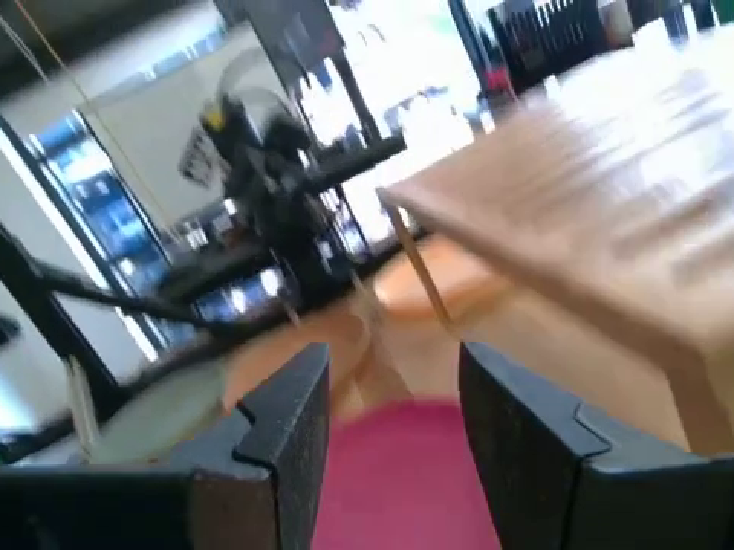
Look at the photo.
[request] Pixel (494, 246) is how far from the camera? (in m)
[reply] The estimated depth of pixel (494, 246) from the camera is 0.223 m.
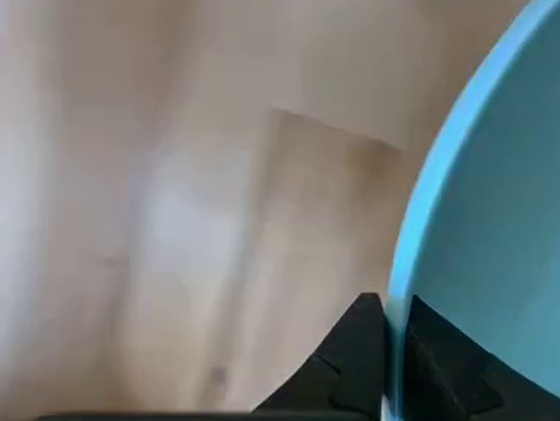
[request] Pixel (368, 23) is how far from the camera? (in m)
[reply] The estimated depth of pixel (368, 23) from the camera is 0.160 m.
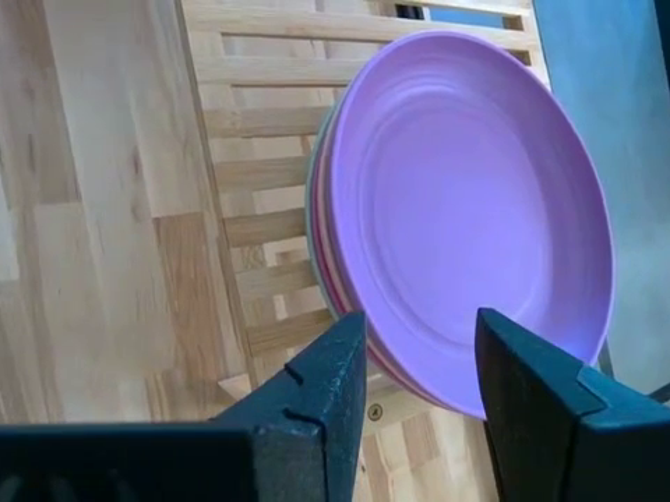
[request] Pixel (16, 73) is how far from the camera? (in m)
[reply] The estimated depth of pixel (16, 73) from the camera is 0.347 m.
